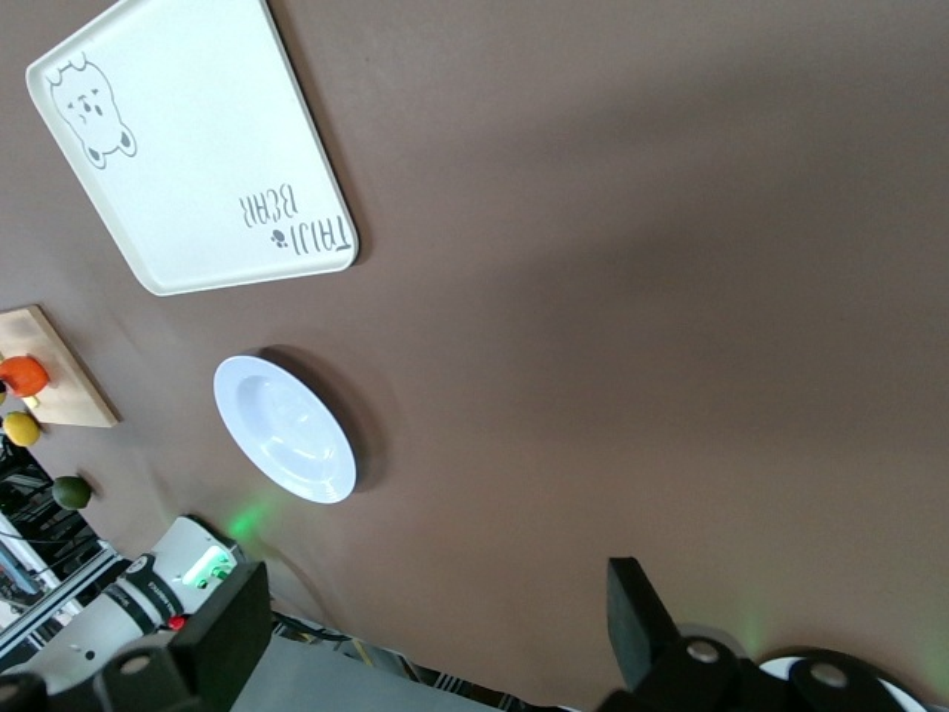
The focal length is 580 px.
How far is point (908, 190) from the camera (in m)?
0.304
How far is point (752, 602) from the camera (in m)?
0.514
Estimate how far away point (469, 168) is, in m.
0.426
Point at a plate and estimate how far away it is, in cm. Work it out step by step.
Position in the image: (278, 422)
Opposite edges: (220, 365), (349, 494)
Span in pixels = √((349 - 220)² + (494 - 365)²) = 182 px
Actual span ≈ 21.8 cm
Depth = focal length × actual span / span in pixels = 580 × 21.8 / 182 = 69.5 cm
